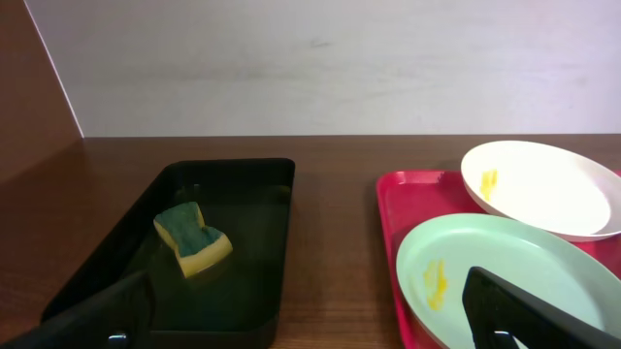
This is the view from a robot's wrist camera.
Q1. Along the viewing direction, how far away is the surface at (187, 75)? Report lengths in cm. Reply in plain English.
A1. The surface at (187, 75) sits 58 cm from the camera.

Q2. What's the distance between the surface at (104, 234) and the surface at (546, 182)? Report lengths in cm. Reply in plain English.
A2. Going straight from the surface at (104, 234) to the surface at (546, 182) covers 58 cm.

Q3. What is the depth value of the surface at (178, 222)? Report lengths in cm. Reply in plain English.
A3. In this image, the depth of the surface at (178, 222) is roughly 35 cm.

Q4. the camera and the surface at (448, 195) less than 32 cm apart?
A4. Nope

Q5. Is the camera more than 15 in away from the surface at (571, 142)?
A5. Yep

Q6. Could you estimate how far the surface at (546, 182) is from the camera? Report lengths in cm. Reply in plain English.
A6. The surface at (546, 182) is at a depth of 42 cm.

